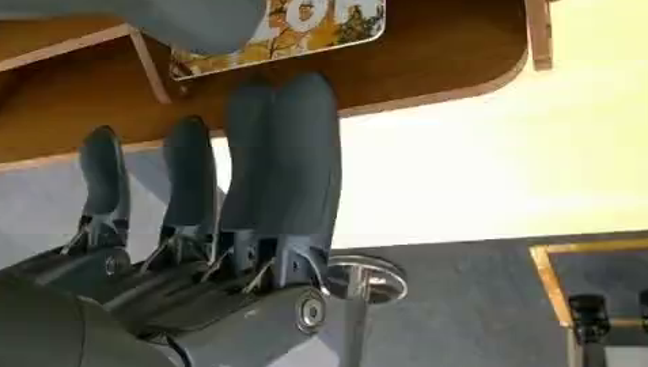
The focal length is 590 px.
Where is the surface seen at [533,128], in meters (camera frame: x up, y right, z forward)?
(0.031, 0.117, 0.349)

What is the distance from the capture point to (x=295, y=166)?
0.417 feet

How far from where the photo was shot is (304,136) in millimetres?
127

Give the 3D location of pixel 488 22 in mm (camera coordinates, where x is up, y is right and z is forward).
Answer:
(37, 37, 140)

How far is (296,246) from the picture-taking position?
0.126 metres

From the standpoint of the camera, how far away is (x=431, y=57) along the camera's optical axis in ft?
0.458

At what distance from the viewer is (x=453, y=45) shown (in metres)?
0.139

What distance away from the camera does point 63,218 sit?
2314 mm

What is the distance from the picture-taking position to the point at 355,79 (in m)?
0.146

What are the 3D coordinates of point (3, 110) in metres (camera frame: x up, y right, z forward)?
(0.028, -0.124, 0.215)

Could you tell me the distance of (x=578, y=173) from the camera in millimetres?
378

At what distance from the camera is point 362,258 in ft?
7.194
